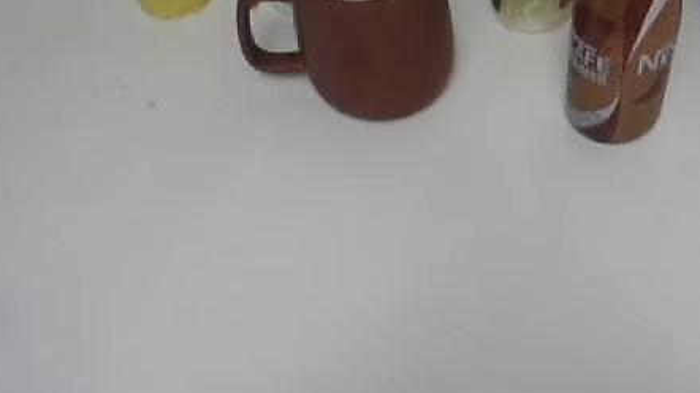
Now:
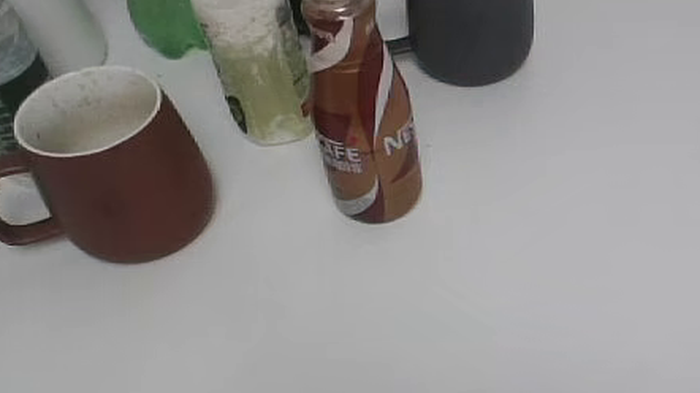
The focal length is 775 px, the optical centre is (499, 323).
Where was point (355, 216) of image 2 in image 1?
[582, 129]
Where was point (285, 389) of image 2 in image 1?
[468, 285]
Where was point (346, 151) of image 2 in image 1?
[597, 59]
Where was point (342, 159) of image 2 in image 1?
[590, 67]
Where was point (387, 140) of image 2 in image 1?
[643, 58]
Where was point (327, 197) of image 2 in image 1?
[559, 101]
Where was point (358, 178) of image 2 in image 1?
[600, 91]
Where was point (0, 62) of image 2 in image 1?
out of view
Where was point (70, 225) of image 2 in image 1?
[314, 65]
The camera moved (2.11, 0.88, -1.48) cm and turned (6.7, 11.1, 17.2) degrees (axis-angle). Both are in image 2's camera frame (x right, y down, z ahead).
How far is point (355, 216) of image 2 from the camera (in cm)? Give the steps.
Same point in image 1: (582, 129)
Lens distortion: small
Corrected for the turn = (582, 129) rotated by (-6.7, -11.1, -17.2) degrees = (387, 228)
Shift in x = 387 - 355 = 32 px
Pixels from centre = 387 - 499 = -112 px
Depth = (focal length * move right - pixels from centre * move ahead) / shift = (775 * 2.11 - (-112) * (-1.48)) / 32 = (1635.25 - 165.76) / 32 = 1469.49 / 32 = 45.9 cm
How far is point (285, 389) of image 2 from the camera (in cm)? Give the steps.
Same point in image 1: (468, 285)
Lens distortion: small
Corrected for the turn = (468, 285) rotated by (-6.7, -11.1, -17.2) degrees = (320, 409)
Shift in x = 320 - 285 = 35 px
Pixels from centre = 320 - 499 = -179 px
Depth = (focal length * move right - pixels from centre * move ahead) / shift = (775 * 2.11 - (-179) * (-1.48)) / 35 = (1635.25 - 264.92) / 35 = 1370.33 / 35 = 39.2 cm
